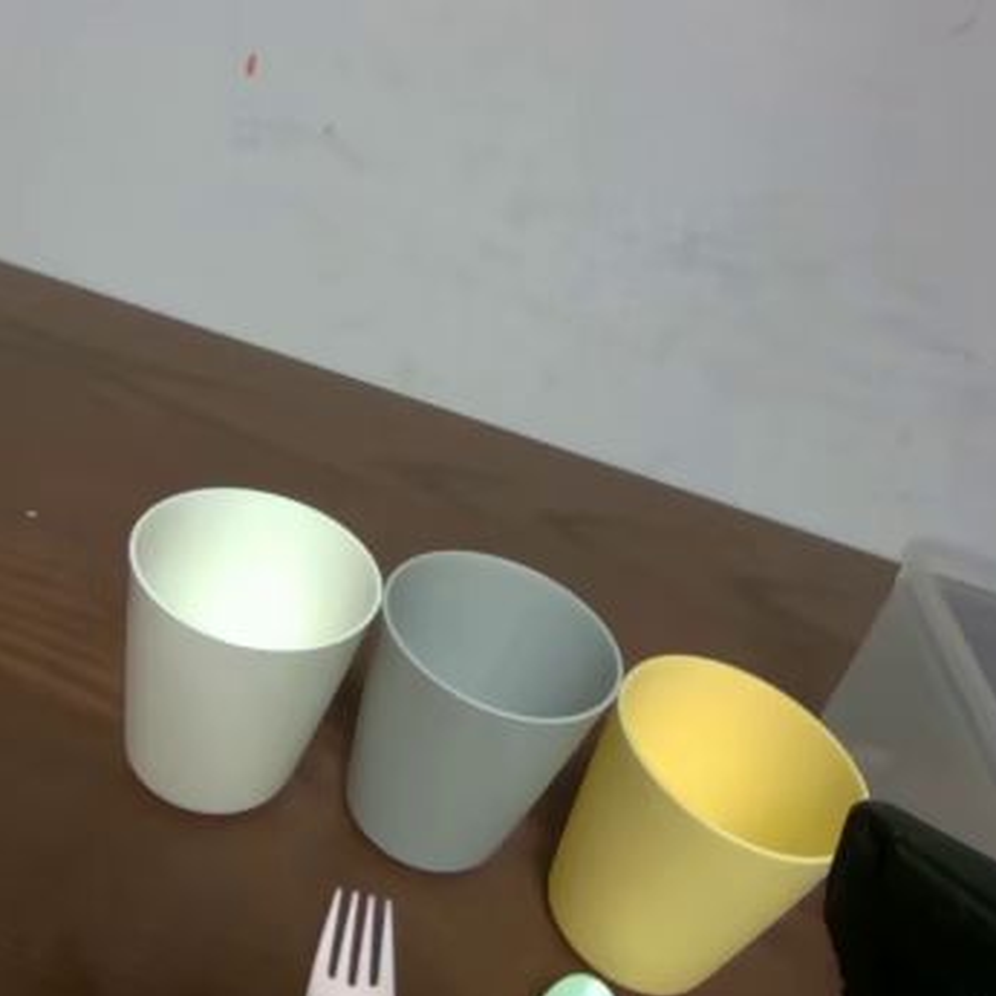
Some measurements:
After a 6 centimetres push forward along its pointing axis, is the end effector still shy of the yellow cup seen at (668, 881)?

yes

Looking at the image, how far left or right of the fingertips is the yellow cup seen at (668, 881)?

right 8.2 centimetres

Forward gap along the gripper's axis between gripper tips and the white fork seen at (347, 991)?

10.5 centimetres

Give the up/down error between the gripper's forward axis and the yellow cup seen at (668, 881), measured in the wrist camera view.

down 12.8 centimetres

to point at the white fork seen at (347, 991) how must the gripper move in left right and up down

left 0.5 centimetres and down 16.0 centimetres

